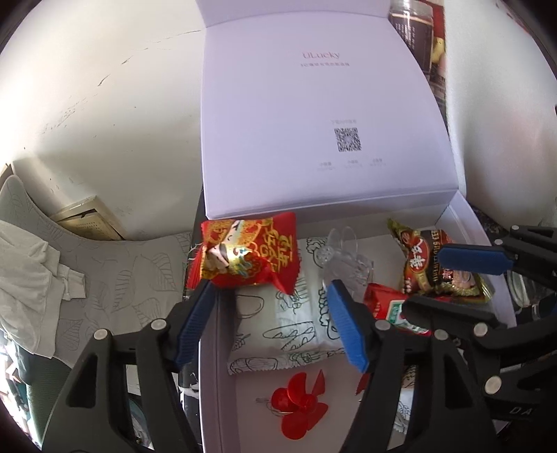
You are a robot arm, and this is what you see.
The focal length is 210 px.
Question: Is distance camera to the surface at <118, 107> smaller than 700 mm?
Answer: yep

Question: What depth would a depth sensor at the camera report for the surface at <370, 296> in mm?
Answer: From the viewpoint of this photo, the surface at <370, 296> is 133 mm away.

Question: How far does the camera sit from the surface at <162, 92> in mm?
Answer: The distance between the lens and the surface at <162, 92> is 301 mm.

